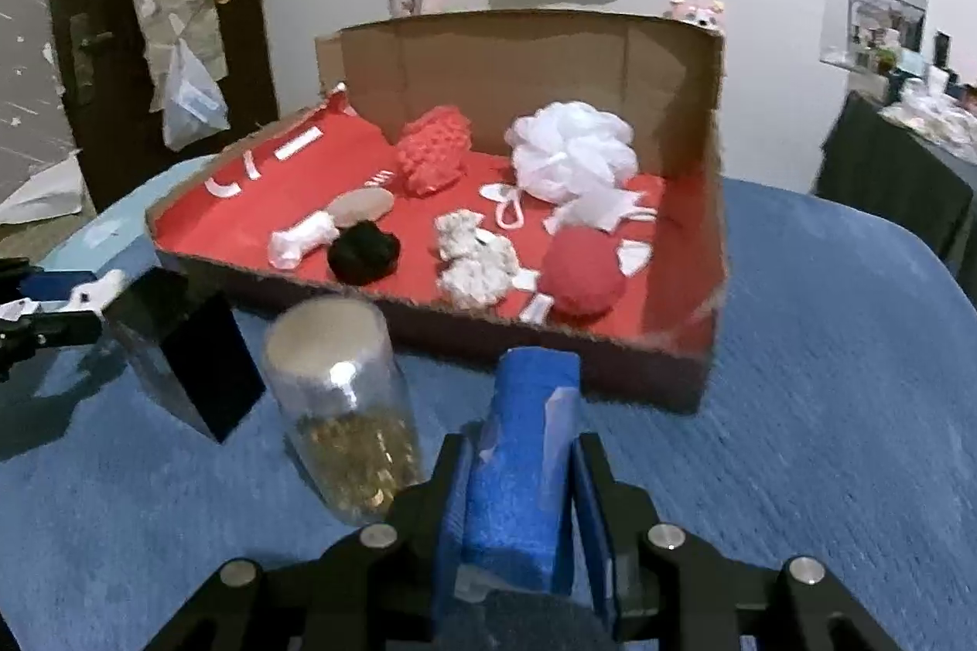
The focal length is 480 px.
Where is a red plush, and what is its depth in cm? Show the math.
Position in the image: (579, 274)
Edge pixels: (542, 264), (625, 281)
Size in the image = √((625 − 542)² + (281 − 264)²) = 85 px
Physical size ≈ 4.4 cm
Distance from the camera = focal length × physical size ÷ size in the image = 480 × 4.4 ÷ 85 = 24.8 cm
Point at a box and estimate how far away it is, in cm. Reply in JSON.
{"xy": [498, 65], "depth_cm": 36.5}
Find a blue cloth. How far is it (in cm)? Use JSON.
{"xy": [859, 431], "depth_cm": 18.0}
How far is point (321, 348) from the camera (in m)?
0.125
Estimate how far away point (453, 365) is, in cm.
22.2
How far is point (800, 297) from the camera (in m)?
0.259
